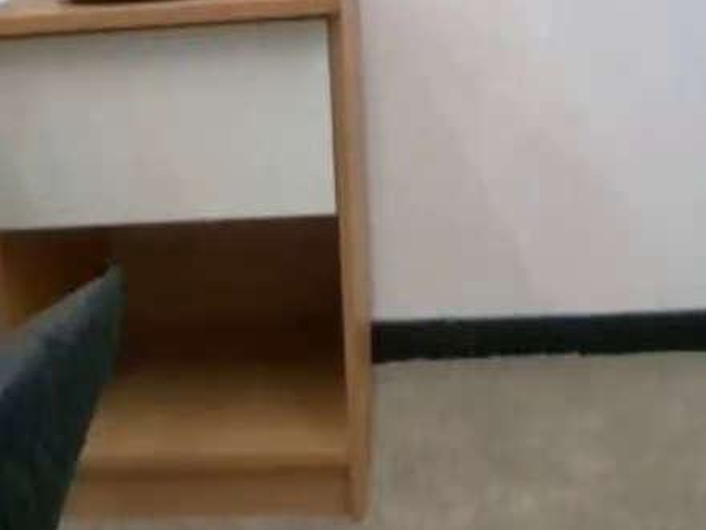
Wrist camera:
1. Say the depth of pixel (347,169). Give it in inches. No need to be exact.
32 in, roughly.
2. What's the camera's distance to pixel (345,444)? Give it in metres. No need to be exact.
I'd estimate 0.89 m.
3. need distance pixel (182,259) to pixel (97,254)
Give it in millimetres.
About 133 mm.
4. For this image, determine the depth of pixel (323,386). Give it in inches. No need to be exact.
Depth: 39 in.
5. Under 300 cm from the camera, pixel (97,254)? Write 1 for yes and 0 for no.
1
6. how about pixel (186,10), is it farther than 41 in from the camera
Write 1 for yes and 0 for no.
0
